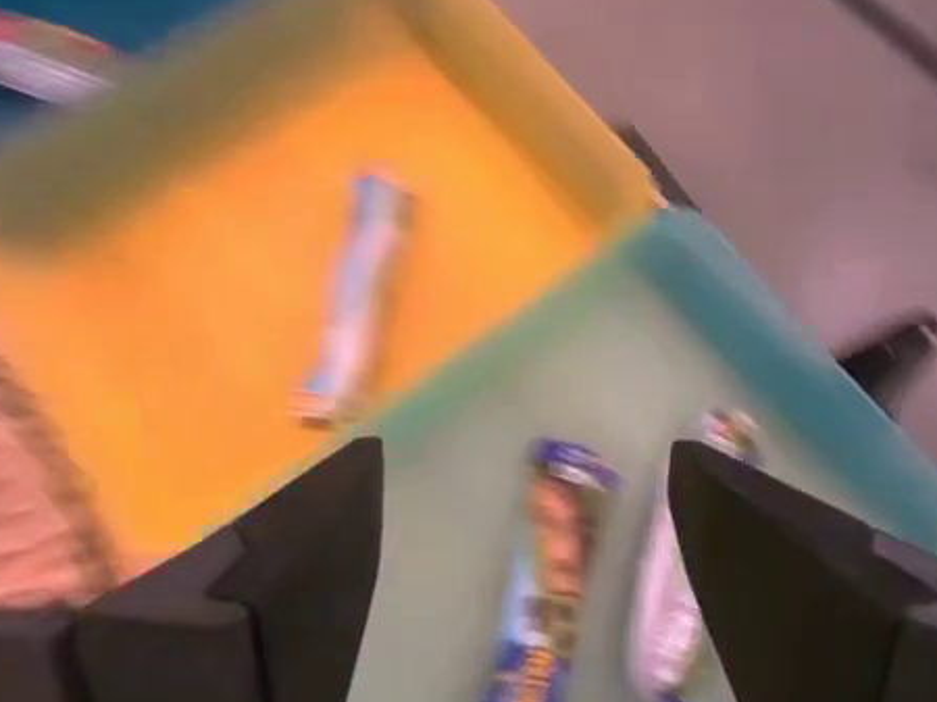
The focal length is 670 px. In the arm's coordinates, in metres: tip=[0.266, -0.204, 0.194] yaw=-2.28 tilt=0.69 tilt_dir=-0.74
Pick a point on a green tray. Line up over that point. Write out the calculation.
Green tray: pixel (742, 348)
Where the gripper would land: (477, 551)
Offset right in the image ≈ 0.122 m
Offset up in the image ≈ 0.089 m
Image right, in the arm's axes = (cos(yaw), sin(yaw)) = (cos(-2.28), sin(-2.28)) = (-0.651, -0.759)
Image up, in the arm's axes = (-sin(yaw), cos(yaw)) = (0.759, -0.651)
Move = offset right × image right + offset up × image up = 0.122 × (-0.651, -0.759) + 0.089 × (0.759, -0.651) = (-0.012, -0.151) m
Goal = tip + move = (0.266, -0.204) + (-0.012, -0.151) = (0.254, -0.355) m
Distance to move = √((-0.012)² + (-0.151)²) = 0.151 m
Lined up already (within 0.02 m)? 0.151 ≥ 0.02, so no
